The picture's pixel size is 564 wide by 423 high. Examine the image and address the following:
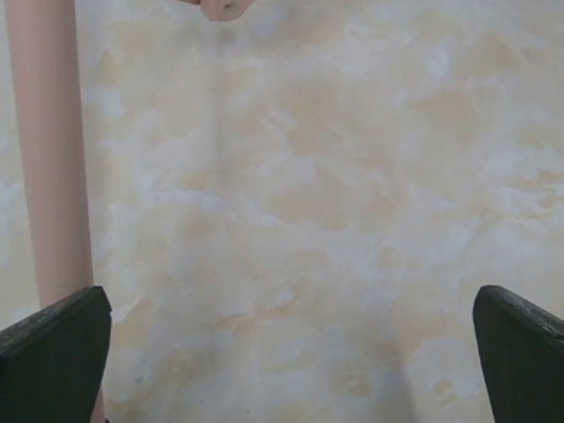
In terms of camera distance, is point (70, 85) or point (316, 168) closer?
point (70, 85)

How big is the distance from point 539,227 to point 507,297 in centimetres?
11.5

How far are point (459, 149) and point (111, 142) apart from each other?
0.485 feet

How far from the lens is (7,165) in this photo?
26.0 cm

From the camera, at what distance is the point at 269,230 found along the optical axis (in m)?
0.24

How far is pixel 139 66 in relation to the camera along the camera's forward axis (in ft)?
0.94

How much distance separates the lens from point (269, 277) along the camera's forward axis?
22.9cm

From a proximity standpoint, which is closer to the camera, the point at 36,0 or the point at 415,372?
the point at 36,0

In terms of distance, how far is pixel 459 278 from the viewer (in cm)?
22.6

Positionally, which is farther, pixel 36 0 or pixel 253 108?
pixel 253 108

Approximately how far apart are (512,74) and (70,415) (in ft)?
0.79

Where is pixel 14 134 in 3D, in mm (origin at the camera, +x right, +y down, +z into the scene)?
(-115, -33, 269)

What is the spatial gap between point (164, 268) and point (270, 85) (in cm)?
10.0

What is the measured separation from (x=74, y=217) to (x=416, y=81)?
18.5 centimetres

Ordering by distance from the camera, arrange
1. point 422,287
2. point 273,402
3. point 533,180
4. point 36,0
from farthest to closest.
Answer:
point 533,180 → point 422,287 → point 273,402 → point 36,0

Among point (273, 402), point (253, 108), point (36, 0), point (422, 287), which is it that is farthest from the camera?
point (253, 108)

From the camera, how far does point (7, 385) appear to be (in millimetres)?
98

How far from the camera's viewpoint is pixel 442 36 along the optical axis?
294mm

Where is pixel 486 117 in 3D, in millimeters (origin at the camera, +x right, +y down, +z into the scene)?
(90, -42, 267)

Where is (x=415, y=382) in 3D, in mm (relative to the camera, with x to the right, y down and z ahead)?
(45, 58, 206)

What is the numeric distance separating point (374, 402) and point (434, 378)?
0.02 meters

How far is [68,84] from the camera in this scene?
0.13 m

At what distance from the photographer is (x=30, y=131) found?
0.13 meters
